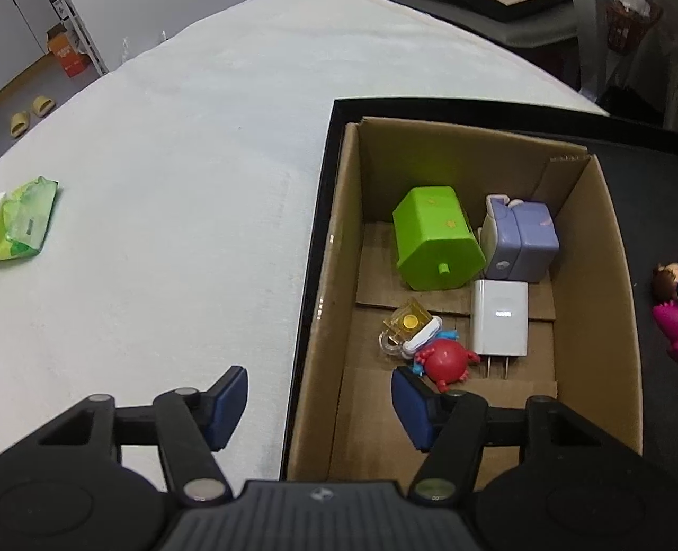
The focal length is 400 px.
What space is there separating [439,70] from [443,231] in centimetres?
27.1

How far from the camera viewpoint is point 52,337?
0.280 meters

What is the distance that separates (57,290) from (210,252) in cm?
16.7

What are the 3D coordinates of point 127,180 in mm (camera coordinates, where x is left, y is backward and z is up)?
(220, -362, 100)

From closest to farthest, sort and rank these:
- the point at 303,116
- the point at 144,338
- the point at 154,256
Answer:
the point at 144,338 → the point at 154,256 → the point at 303,116

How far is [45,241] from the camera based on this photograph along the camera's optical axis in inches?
13.41

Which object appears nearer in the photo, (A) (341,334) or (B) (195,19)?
(A) (341,334)

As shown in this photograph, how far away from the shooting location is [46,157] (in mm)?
422

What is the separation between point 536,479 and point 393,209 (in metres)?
0.229

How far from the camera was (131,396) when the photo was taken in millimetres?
247

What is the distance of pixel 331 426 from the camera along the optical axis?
0.204 m

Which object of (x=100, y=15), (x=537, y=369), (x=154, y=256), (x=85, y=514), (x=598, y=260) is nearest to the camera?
(x=85, y=514)

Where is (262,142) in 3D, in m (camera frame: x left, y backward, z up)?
(0.072, -0.359, 0.128)

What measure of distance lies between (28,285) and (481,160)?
42.3cm

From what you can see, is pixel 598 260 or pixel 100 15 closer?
pixel 598 260

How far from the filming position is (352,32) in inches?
17.83

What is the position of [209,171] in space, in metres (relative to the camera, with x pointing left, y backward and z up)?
(0.121, -0.349, 0.099)

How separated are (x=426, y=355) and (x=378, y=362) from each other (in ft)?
0.117

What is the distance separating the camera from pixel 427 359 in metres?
0.217

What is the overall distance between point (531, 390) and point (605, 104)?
0.697m

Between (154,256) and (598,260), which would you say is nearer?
(598,260)

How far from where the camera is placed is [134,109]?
433 millimetres

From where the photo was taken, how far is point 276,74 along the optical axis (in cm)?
41.9
